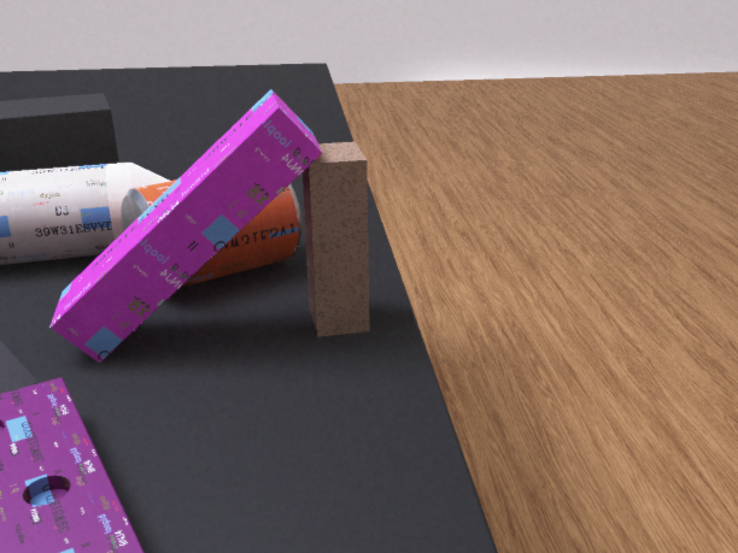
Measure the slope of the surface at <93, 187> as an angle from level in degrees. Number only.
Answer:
41
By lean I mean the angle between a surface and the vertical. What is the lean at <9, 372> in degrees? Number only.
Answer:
65
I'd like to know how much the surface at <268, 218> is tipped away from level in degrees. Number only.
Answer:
74
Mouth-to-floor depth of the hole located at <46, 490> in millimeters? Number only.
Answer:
7
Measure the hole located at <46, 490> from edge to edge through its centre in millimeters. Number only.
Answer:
19
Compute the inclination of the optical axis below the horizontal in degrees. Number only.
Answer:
25
